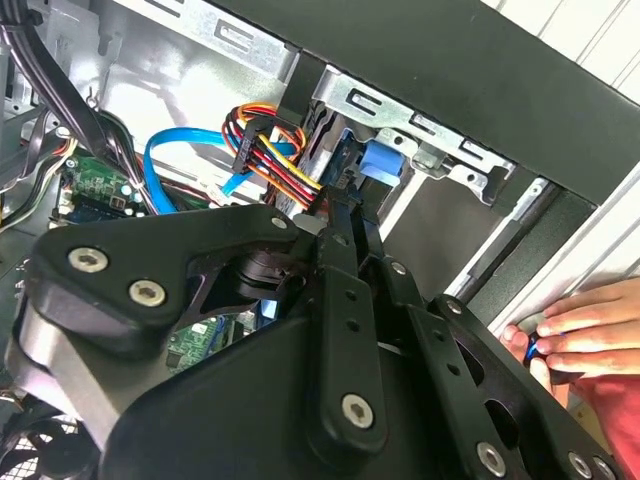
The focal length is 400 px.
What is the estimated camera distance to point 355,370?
71 millimetres

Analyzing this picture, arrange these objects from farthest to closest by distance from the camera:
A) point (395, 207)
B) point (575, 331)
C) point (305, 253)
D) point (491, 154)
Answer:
point (575, 331) > point (395, 207) > point (491, 154) > point (305, 253)

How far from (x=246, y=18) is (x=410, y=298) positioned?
9.6 centimetres

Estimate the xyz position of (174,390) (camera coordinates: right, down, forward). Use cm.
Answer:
(-2.2, 2.3, 6.1)

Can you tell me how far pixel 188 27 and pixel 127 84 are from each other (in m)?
0.196

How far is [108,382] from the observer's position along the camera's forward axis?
0.062 m

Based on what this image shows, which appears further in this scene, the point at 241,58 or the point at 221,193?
the point at 221,193

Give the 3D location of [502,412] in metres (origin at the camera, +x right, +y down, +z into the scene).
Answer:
(0.044, 0.042, 0.095)

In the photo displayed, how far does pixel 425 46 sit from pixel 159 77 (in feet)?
0.734

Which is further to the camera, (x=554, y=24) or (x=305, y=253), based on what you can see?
(x=554, y=24)

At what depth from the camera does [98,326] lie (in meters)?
0.064

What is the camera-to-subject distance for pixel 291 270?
113mm

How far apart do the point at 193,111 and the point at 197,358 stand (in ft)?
0.817

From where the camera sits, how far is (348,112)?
13.8 centimetres

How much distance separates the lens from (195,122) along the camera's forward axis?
30.1 cm

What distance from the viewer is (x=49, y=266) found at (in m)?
0.064

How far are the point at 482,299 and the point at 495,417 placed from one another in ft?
0.294

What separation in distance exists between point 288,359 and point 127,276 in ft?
0.108

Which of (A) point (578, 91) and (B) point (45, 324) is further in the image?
(A) point (578, 91)

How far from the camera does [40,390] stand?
7.3 centimetres

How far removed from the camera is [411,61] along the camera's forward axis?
0.414 ft

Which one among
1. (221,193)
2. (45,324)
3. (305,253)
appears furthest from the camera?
(221,193)

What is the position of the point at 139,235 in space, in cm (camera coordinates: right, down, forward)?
(-3.6, -0.1, 8.0)
